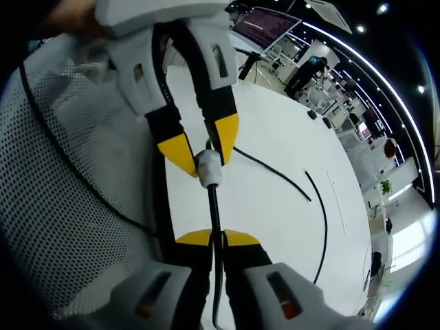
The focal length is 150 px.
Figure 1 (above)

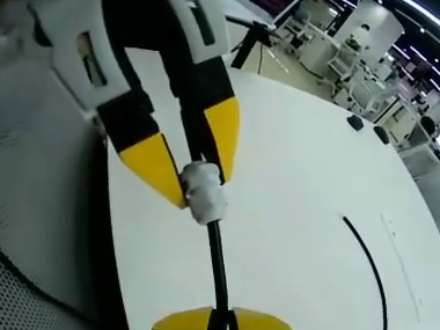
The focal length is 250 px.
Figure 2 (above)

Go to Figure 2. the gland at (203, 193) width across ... 1.9 cm
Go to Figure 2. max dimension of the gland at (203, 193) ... 3.0 cm
